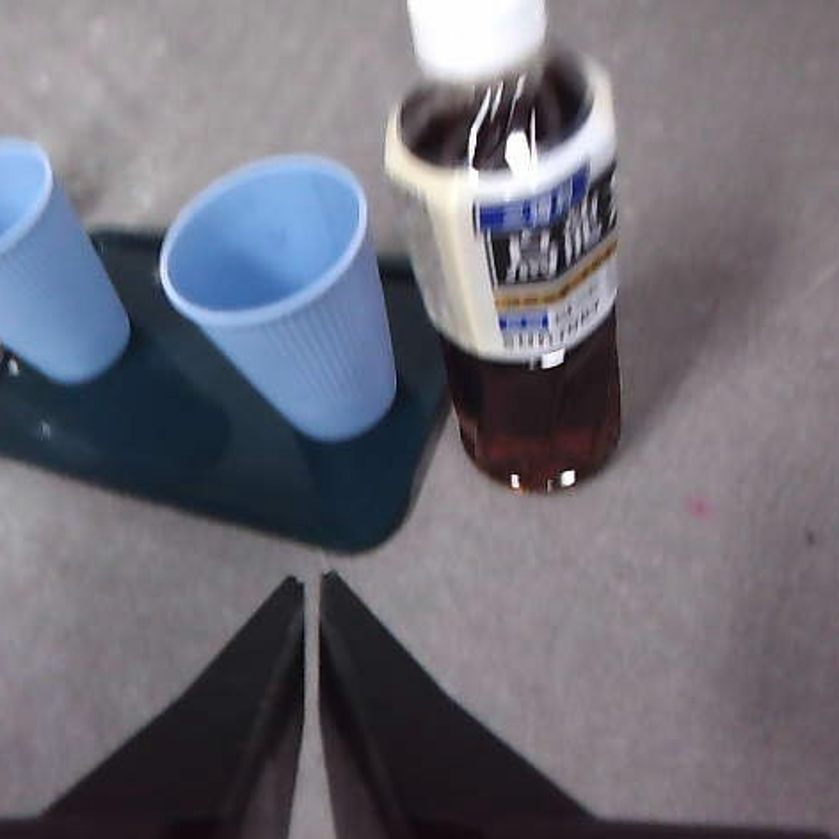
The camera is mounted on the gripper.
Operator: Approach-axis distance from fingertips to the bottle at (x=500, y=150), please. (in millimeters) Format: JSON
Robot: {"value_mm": 99}
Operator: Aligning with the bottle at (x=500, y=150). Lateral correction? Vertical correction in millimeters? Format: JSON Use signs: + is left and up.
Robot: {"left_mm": -46, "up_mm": 60}
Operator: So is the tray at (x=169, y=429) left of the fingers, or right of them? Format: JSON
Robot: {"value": "left"}
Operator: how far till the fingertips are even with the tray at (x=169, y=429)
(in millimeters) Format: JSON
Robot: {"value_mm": 263}
